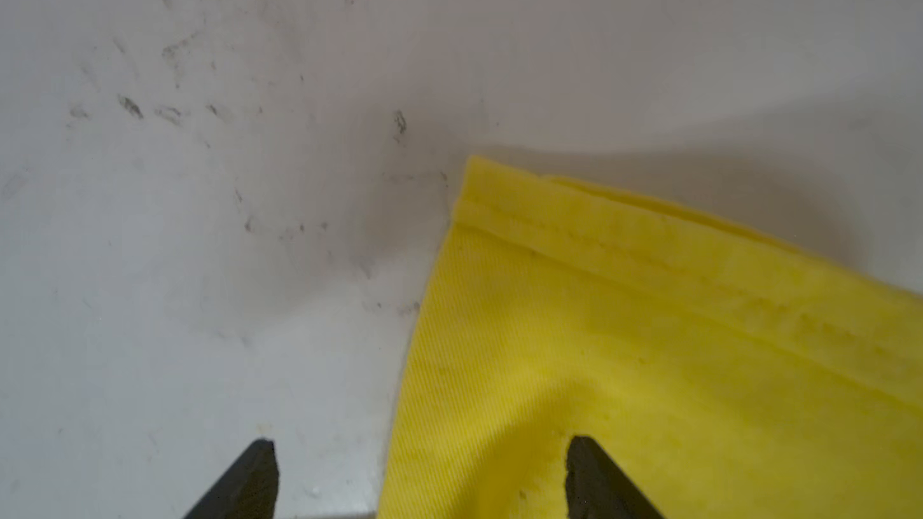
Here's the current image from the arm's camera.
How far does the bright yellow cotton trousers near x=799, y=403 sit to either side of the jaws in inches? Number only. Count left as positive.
-4.2

